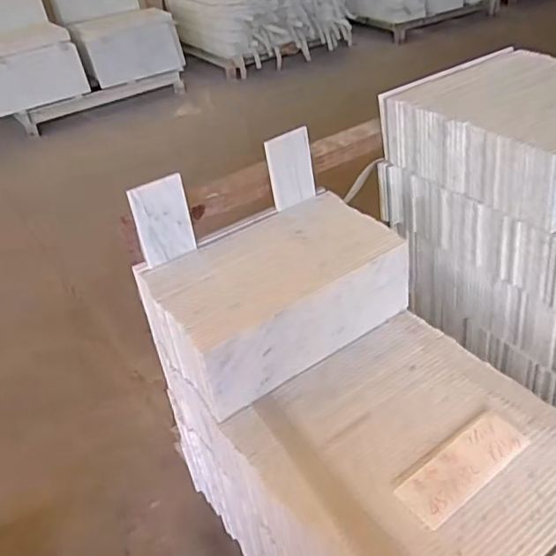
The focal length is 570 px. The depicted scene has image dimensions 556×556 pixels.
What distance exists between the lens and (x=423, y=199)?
1.297 m

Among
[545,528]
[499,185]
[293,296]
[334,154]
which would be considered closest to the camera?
[545,528]

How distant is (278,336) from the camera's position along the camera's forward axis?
980 mm

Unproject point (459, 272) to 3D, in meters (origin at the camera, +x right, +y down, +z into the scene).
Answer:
(0.416, -0.013, 1.304)

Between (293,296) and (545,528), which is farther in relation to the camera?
(293,296)

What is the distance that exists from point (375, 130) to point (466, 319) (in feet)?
1.622

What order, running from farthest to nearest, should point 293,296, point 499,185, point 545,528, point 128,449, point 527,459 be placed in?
1. point 128,449
2. point 499,185
3. point 293,296
4. point 527,459
5. point 545,528

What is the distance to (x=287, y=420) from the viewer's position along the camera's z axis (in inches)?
38.52

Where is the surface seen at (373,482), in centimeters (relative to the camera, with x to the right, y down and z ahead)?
(14.7, 31.3, 87.1)

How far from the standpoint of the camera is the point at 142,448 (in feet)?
6.642

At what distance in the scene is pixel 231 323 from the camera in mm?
946

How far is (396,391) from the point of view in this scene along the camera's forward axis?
39.64 inches

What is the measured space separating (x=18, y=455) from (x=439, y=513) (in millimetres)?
1522

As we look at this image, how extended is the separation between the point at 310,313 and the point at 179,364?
0.257 metres

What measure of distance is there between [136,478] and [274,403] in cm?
118.0

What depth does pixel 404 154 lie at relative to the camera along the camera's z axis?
128.2 centimetres

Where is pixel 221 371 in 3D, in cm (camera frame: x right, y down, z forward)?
(-8.8, 14.7, 89.6)

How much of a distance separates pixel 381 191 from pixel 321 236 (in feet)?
1.141

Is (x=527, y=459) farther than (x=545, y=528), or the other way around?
(x=527, y=459)

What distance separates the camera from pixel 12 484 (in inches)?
71.05

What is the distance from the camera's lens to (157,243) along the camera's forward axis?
1038mm

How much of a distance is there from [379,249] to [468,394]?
297 millimetres

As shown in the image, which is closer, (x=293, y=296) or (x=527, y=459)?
(x=527, y=459)
